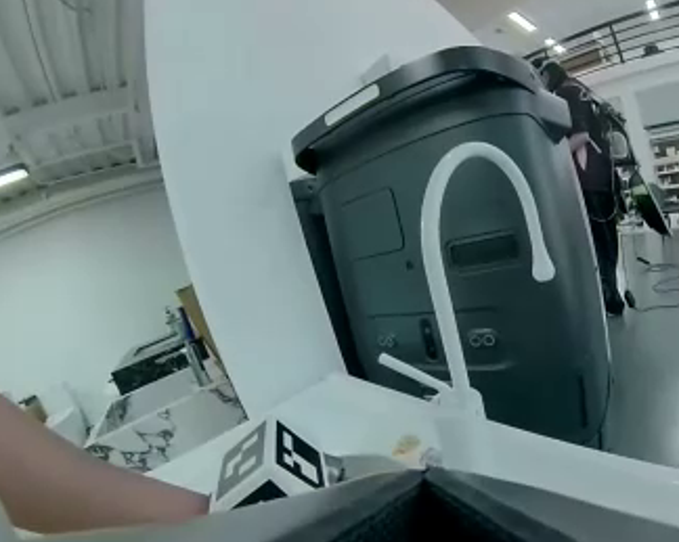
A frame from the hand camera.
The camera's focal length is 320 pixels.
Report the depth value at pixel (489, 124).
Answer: Roughly 0.428 m.
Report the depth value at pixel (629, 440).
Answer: Roughly 0.666 m.
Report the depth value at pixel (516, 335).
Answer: Roughly 0.462 m.
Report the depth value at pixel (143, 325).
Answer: Roughly 3.153 m.
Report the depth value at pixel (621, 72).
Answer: Roughly 2.943 m.
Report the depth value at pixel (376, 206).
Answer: Roughly 0.592 m.
